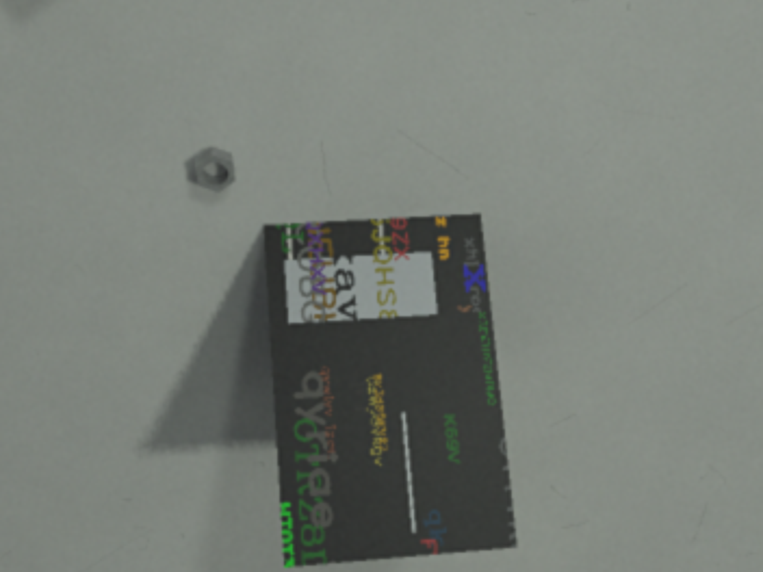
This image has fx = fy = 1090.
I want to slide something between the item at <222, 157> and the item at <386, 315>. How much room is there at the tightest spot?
about 17mm

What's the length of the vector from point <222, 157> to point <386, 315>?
about 61mm

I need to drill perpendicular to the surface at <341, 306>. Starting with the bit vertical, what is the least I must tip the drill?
about 50°

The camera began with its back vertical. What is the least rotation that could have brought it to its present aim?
about 55°

